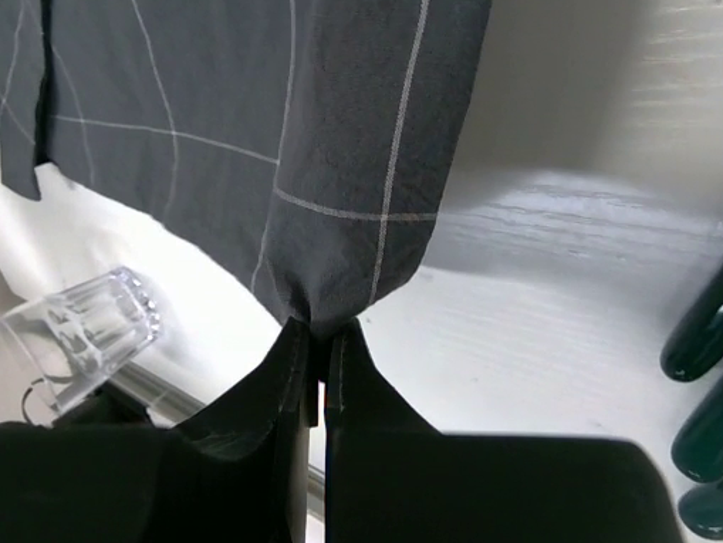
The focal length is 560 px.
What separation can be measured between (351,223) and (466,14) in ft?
0.17

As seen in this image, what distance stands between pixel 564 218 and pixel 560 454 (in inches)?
5.39

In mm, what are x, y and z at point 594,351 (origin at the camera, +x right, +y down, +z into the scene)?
(73, 25, 176)

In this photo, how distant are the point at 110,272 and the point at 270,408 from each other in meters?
0.38

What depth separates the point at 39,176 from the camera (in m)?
0.44

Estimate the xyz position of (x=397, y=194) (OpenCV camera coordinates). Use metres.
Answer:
(0.008, -0.018, 0.127)

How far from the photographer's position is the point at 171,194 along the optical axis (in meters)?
0.29

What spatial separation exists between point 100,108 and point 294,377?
0.26 meters

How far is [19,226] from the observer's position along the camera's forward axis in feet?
1.84

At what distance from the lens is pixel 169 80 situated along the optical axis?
9.61 inches

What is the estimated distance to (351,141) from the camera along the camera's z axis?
0.12m

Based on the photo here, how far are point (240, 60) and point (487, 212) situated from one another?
0.11 meters

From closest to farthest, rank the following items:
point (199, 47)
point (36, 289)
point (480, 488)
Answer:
point (480, 488) → point (199, 47) → point (36, 289)

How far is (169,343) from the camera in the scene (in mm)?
429

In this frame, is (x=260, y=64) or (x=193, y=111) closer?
(x=260, y=64)

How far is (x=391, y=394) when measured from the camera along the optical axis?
0.307 feet

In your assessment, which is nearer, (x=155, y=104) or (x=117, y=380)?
(x=155, y=104)

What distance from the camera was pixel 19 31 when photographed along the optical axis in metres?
0.32

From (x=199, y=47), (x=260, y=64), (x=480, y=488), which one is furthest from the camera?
(x=199, y=47)

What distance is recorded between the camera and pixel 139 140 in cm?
28.6

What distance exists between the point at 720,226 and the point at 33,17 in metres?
0.34

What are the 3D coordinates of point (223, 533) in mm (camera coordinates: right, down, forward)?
(-13, 24, 51)
